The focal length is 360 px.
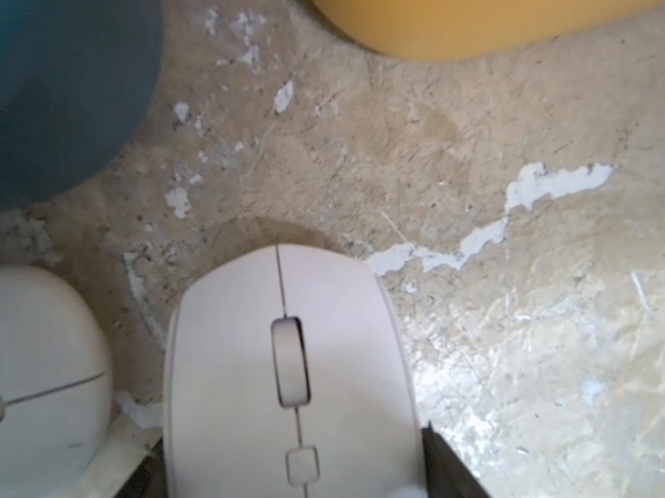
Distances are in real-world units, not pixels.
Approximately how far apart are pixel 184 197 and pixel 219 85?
3.0 centimetres

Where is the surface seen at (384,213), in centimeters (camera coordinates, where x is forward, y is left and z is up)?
(10.6, -1.4, 1.0)

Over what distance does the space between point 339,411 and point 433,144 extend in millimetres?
73

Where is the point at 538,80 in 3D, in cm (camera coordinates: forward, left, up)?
(11.2, -6.0, 4.7)

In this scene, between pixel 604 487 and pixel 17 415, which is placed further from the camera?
pixel 604 487

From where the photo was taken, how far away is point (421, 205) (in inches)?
4.24

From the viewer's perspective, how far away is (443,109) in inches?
4.23

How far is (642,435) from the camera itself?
125 mm

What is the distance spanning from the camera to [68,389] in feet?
0.254

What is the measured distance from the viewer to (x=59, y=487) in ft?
0.270

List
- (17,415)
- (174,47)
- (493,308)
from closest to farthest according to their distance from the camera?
(17,415) < (174,47) < (493,308)

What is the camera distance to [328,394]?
7.9 centimetres

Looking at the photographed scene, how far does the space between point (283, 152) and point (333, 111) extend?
0.058 feet

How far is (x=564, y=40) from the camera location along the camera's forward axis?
0.113m

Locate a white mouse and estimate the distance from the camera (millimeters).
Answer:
(286, 289), 83 millimeters

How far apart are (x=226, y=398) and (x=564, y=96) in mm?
122

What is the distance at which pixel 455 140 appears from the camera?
109 mm

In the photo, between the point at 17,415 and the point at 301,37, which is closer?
the point at 17,415

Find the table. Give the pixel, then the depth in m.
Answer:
(578, 322), 0.119 m
